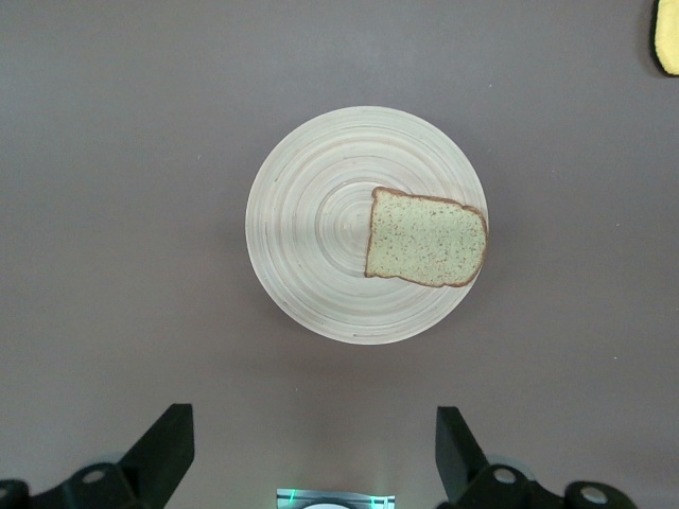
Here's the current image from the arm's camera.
greater camera distance (the spot at (377, 22), the spot at (477, 417)): The spot at (477, 417).
camera range to the spot at (328, 458): 648 millimeters.
the spot at (148, 373)–the spot at (143, 99) distance: 394 millimeters.
the spot at (143, 99) camera distance: 510 millimeters.
more remote of the spot at (268, 69) and the spot at (148, 373): The spot at (148, 373).
the spot at (260, 164) depth from viewpoint: 528 millimeters.
